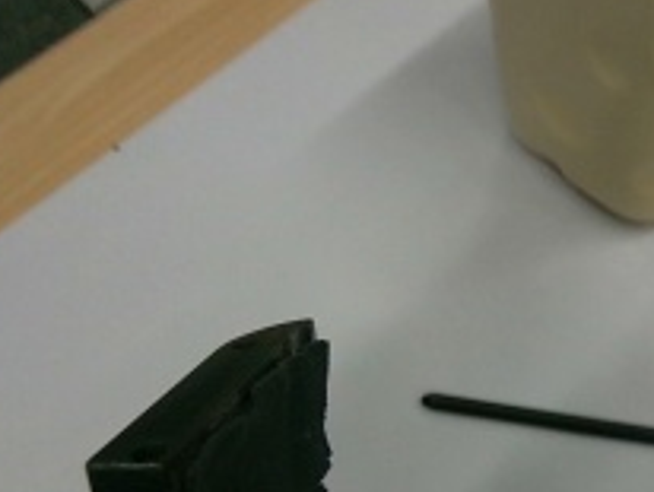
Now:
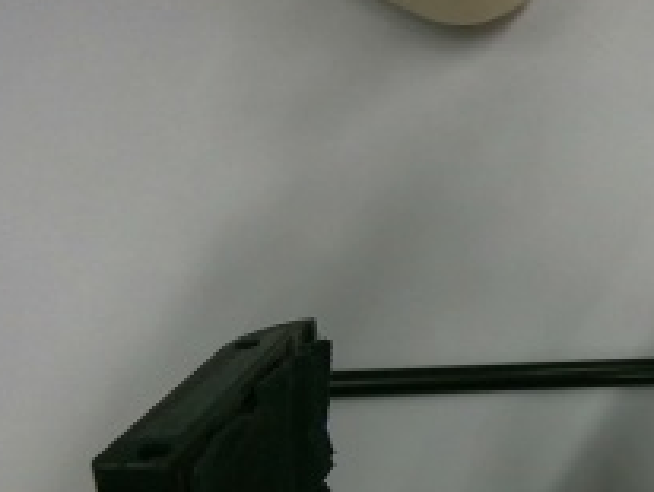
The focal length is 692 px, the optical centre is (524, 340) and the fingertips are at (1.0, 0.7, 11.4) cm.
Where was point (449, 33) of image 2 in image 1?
[623, 227]
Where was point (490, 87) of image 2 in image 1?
[644, 258]
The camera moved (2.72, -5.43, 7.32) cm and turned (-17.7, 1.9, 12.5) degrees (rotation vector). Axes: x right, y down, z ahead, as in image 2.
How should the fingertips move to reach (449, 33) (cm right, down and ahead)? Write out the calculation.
Same point in image 1: (623, 227)
Lens distortion: small
Corrected for the turn = (623, 227) rotated by (17.7, -1.9, -12.5) degrees = (555, -29)
Parallax in x = 555 - 449 = 106 px
Pixels from centre = 555 - 524 = 31 px
Depth = (focal length * move right - pixels from centre * move ahead) / parallax = (692 * 2.72 - 31 * 7.32) / 106 = (1882.24 - 226.92) / 106 = 1655.32 / 106 = 15.6 cm
Right of the camera = (x - centre x) * depth / focal length = (449 - 524) * 15.6 / 692 = -1.7 cm
Down from the camera = (y - centre y) * depth / focal length = (33 - 340) * 15.6 / 692 = -6.9 cm
Offset = (right, down, depth) - fingertips = (-1.7, -6.9, 15.6) - (1.0, 0.7, 11.4) = (-2.7, -7.6, 4.2) cm
Between the fingers? no
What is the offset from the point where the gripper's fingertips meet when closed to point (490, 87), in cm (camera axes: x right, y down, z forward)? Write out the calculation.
Same point in image 1: (644, 258)
Lens distortion: small
Corrected for the turn = (644, 258) rotated by (17.7, -1.9, -12.5) degrees = (584, 3)
Parallax in x = 584 - 490 = 94 px
Pixels from centre = 584 - 524 = 60 px
Depth = (focal length * move right - pixels from centre * move ahead) / parallax = (692 * 2.72 - 60 * 7.32) / 94 = (1882.24 - 439.2) / 94 = 1443.04 / 94 = 15.4 cm
Right of the camera = (x - centre x) * depth / focal length = (490 - 524) * 15.4 / 692 = -0.8 cm
Down from the camera = (y - centre y) * depth / focal length = (87 - 340) * 15.4 / 692 = -5.6 cm
Offset = (right, down, depth) - fingertips = (-0.8, -5.6, 15.4) - (1.0, 0.7, 11.4) = (-1.8, -6.3, 4.0) cm
Between the fingers? no
